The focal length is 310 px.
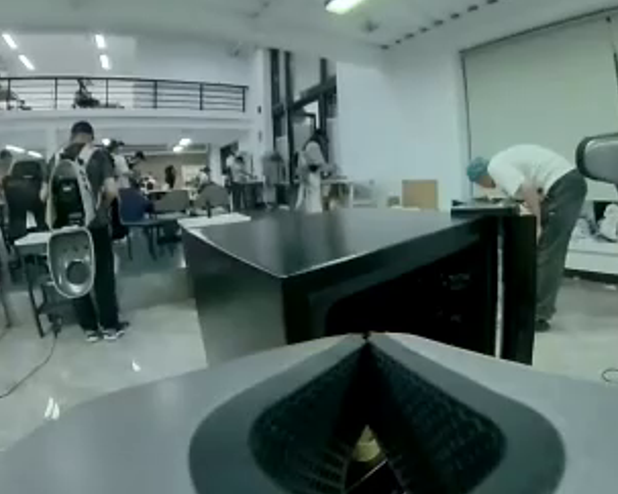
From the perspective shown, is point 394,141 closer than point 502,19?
No

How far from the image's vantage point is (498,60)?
2.592 meters

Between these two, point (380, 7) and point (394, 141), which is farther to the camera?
point (394, 141)

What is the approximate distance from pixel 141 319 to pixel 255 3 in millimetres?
3195

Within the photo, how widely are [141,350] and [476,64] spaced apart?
432.7 cm

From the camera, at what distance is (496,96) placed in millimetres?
2777

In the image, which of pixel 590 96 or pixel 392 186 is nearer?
pixel 590 96

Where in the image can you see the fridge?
[329,266]

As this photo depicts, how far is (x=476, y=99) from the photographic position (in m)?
2.997

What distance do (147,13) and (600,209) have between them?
16.165 ft

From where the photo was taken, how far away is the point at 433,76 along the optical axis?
324.4 centimetres

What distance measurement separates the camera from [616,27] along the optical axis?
1453mm

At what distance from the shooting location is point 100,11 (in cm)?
220.5

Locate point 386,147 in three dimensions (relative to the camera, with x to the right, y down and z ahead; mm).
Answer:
(1130, -1452, 4290)

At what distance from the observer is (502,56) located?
8.310 feet

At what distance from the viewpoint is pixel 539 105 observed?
2.398 metres

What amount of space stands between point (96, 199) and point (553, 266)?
10.568 feet

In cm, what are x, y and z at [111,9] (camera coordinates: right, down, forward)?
(-203.1, -212.1, 224.2)
